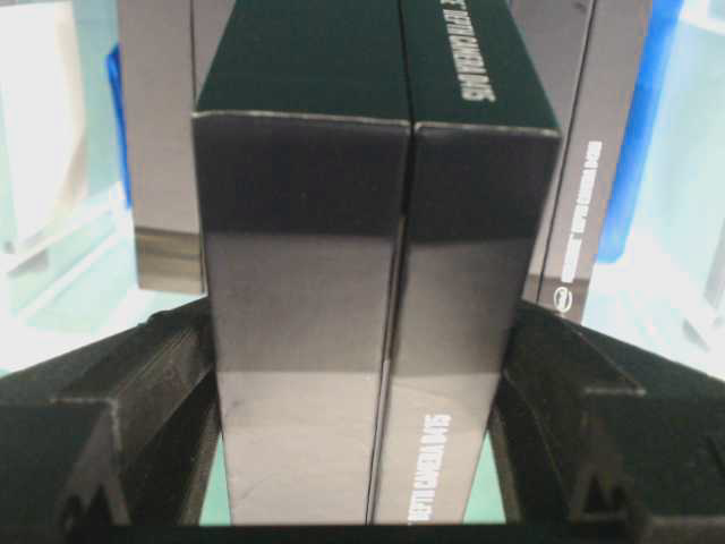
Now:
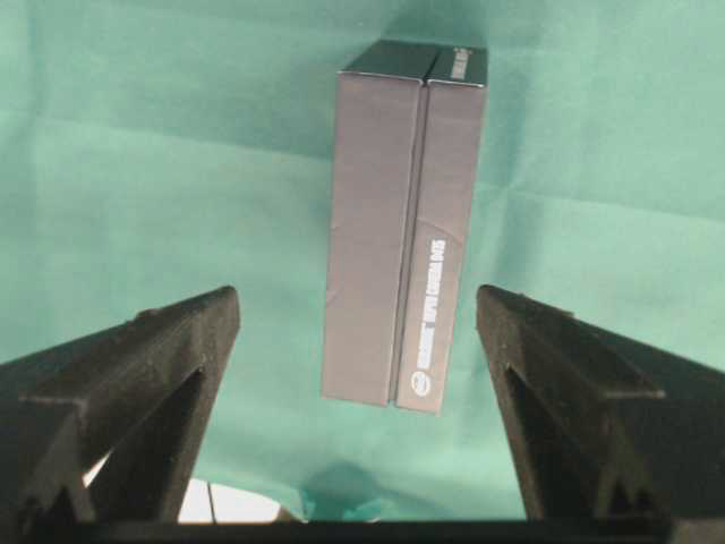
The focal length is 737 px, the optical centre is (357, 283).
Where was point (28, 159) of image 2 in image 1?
hidden
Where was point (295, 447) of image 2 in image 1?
out of view
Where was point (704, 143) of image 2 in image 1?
hidden
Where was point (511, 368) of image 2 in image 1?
on the gripper
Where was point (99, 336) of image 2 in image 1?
on the gripper
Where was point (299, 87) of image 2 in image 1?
hidden
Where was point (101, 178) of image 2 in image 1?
hidden
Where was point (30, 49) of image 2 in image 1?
hidden
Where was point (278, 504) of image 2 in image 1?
out of view
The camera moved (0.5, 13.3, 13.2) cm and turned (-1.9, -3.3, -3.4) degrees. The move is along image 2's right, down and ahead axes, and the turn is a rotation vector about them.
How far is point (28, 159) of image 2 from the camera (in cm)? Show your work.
In image 1: hidden, so can't triangulate
Depth ≈ 38.4 cm
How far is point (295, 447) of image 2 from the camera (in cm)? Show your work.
In image 1: out of view, so can't triangulate
Depth ≈ 43.5 cm
